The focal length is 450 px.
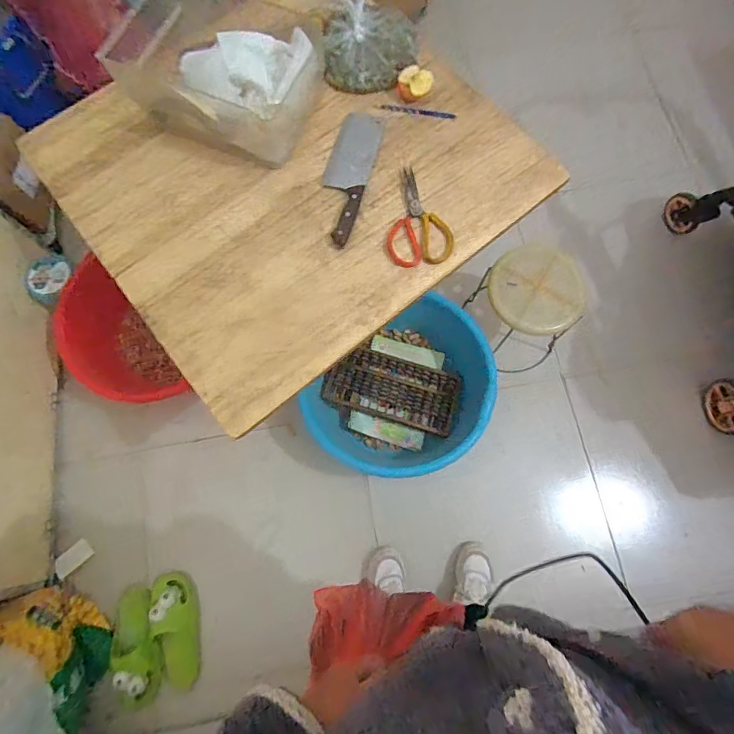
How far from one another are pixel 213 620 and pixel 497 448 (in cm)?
86.7

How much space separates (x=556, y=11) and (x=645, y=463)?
5.579 ft

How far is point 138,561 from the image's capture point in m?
1.132

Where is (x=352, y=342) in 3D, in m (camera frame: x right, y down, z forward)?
(-0.025, -0.041, 0.761)

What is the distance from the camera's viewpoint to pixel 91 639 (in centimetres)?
102.9

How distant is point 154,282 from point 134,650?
867 millimetres

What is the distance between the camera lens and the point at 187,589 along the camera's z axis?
1.131 m

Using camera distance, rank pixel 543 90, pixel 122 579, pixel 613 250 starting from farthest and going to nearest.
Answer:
pixel 543 90 > pixel 613 250 > pixel 122 579

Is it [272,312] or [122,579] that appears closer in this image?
[272,312]

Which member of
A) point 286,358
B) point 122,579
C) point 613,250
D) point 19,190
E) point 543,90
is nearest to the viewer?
point 286,358

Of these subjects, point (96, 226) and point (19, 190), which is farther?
point (19, 190)

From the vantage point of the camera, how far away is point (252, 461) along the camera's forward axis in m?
1.210

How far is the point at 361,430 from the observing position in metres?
1.177

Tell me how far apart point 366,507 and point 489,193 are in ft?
2.583

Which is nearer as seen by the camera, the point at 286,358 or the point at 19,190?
the point at 286,358

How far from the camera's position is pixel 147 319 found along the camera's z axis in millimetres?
771

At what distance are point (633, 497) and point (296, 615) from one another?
0.900 m

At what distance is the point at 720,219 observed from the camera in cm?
120.8

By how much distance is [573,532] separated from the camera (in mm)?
1167

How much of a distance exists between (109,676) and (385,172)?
1.243 meters

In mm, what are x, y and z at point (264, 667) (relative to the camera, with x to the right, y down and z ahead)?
(-249, 731, 1094)

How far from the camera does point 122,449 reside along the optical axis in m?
1.170

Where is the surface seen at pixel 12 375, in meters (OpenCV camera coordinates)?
(-0.879, 0.021, 1.113)
